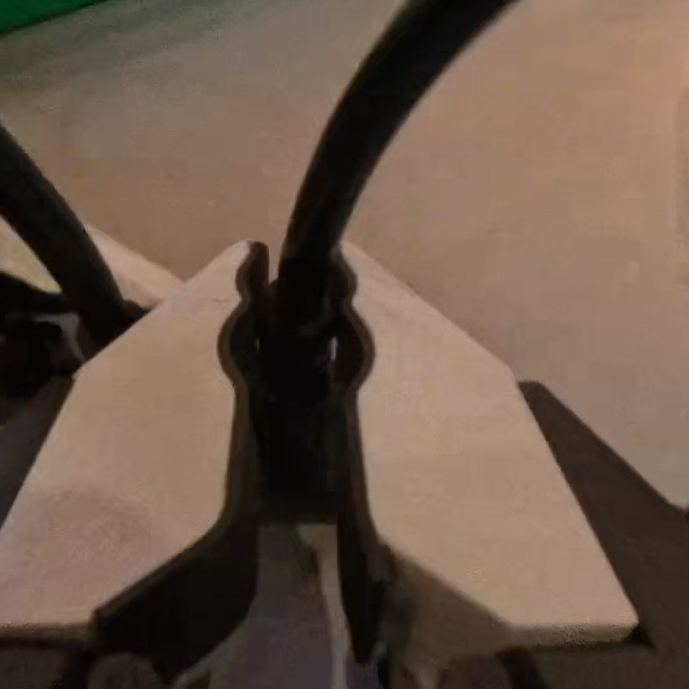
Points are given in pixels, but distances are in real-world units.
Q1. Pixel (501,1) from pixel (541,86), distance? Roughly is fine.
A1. About 220 mm

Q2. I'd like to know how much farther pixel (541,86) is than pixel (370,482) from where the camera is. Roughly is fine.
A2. About 189 mm

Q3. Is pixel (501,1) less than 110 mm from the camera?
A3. Yes

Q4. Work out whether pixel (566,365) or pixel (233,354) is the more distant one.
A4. Pixel (566,365)

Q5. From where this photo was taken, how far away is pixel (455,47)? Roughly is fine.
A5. About 75 mm

